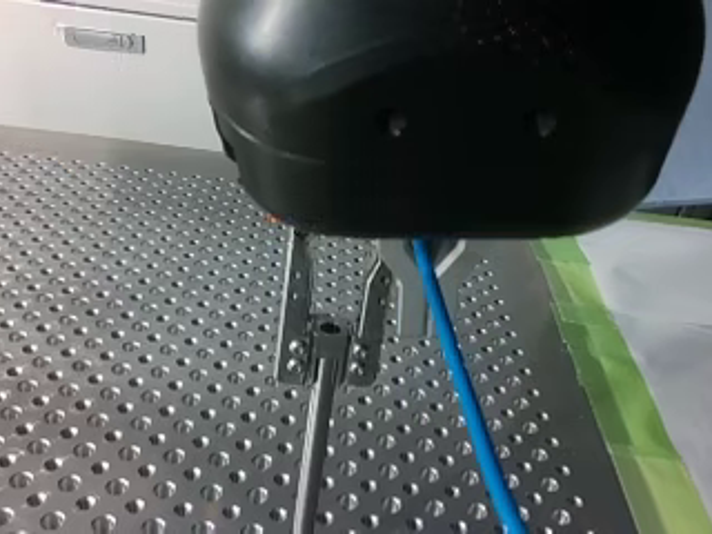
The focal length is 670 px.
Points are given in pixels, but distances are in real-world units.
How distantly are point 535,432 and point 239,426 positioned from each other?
0.16 meters

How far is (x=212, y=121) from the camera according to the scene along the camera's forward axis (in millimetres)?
1112

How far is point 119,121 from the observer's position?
43.51 inches

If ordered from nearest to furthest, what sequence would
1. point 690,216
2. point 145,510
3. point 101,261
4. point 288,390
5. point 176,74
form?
point 145,510
point 288,390
point 101,261
point 690,216
point 176,74

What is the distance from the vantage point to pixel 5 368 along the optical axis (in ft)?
1.16

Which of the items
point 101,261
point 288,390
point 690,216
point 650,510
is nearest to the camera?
point 650,510

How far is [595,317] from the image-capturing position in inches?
18.72

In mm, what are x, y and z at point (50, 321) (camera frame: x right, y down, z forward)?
(-174, 31, 391)

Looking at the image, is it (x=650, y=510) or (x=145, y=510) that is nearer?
(x=145, y=510)

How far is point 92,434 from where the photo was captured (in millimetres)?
319

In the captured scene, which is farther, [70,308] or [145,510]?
[70,308]

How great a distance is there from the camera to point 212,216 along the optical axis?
0.53 metres

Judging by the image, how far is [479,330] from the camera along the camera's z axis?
442 millimetres

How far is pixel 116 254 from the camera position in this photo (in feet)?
1.52

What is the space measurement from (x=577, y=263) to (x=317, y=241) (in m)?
0.21

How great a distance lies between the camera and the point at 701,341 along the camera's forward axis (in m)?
0.48

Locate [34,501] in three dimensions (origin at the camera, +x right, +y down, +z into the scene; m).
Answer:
(-0.134, 0.098, 0.286)

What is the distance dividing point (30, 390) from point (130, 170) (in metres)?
0.29

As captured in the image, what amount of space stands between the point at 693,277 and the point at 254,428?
0.41 metres

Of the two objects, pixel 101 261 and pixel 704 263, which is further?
pixel 704 263

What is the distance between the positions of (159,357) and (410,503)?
0.16 m

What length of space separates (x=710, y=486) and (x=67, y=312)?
366 millimetres

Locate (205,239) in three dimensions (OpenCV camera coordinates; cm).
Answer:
(-11.0, -2.0, 50.0)
